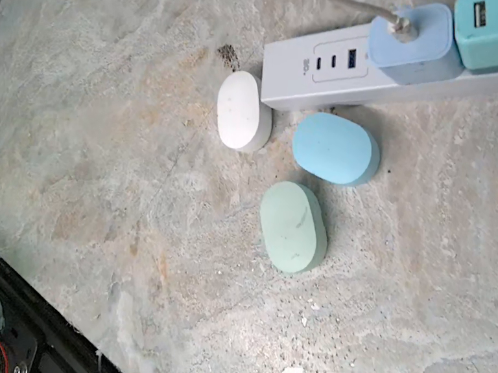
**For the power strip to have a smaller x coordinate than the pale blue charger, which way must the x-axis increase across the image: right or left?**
left

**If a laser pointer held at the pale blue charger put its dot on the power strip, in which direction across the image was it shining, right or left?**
right

